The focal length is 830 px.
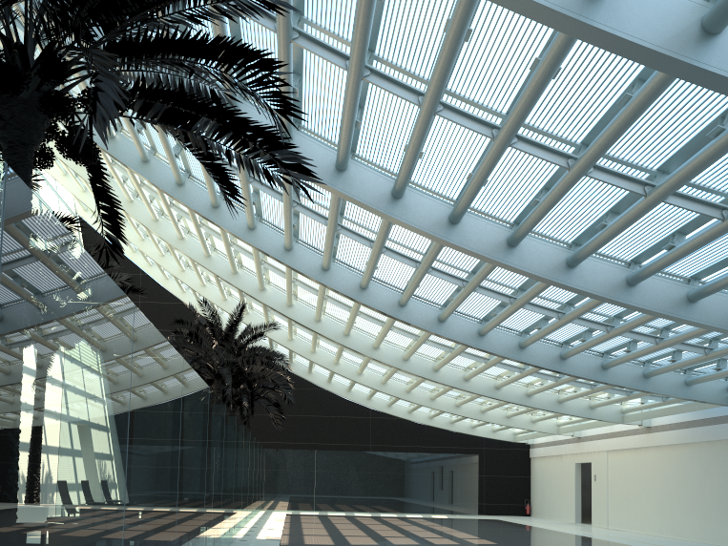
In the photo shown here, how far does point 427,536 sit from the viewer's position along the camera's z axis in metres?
21.1

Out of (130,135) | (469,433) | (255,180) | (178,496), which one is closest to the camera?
(178,496)

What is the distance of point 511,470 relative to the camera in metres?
36.9

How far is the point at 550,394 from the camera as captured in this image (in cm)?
2491

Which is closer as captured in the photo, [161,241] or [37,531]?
[37,531]

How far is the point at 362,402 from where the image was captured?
36.5 meters

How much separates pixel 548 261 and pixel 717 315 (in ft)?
8.86

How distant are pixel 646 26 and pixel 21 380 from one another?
224 inches

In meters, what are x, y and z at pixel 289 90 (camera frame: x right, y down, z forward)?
(-1.01, -2.40, 11.56)

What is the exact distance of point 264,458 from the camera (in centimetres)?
3447

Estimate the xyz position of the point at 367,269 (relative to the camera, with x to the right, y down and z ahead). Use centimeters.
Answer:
(7, -5, 1739)

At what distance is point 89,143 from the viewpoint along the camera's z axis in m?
7.63

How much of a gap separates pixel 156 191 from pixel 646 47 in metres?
17.1

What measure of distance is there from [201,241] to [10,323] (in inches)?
795

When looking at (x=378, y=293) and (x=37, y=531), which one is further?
(x=378, y=293)

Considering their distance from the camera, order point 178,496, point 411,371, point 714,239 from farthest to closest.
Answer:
1. point 411,371
2. point 714,239
3. point 178,496

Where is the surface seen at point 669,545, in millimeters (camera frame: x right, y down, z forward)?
(7451, 6614, 19982)

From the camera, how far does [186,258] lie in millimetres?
28239

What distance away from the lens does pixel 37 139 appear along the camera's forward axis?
715 centimetres

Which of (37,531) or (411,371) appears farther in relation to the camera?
(411,371)

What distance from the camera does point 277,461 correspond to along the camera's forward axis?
114 feet

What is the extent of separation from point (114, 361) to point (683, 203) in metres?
7.31

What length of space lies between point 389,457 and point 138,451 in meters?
29.6
